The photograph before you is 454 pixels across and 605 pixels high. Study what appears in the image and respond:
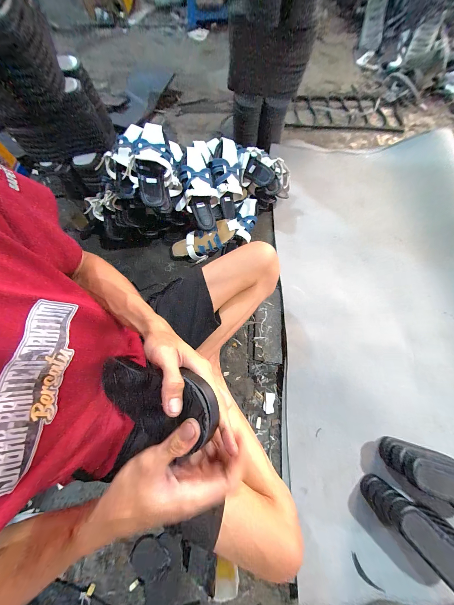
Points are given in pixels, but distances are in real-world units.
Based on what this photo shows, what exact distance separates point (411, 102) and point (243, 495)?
1575 mm

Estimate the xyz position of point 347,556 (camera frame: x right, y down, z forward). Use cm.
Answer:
(29.2, 61.4, 48.9)

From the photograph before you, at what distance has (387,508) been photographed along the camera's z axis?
45.7cm

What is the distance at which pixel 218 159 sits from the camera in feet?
1.988

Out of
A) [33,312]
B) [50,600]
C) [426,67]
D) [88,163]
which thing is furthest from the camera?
[426,67]

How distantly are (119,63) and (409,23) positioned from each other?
1488 mm

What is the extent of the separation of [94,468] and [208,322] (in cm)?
32.7

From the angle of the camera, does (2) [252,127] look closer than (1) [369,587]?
No

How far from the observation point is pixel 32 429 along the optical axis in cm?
22.3

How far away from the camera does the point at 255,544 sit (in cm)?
34.8

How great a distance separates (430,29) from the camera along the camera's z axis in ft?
2.947

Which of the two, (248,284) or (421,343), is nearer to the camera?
(248,284)

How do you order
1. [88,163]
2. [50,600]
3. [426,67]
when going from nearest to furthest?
[50,600] < [88,163] < [426,67]

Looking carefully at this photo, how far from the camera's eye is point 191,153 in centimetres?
61.4

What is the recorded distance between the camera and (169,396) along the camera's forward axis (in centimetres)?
21.4

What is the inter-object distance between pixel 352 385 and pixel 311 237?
1.729ft

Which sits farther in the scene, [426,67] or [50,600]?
[426,67]

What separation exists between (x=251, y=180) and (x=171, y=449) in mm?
750

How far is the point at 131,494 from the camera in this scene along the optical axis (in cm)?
19.8

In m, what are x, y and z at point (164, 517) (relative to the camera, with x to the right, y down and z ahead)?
(-0.062, 0.212, 0.200)

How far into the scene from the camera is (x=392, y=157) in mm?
810

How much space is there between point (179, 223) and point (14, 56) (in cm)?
45.4

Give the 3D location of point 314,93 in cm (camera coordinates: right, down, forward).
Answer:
(43.3, -103.5, 100.1)
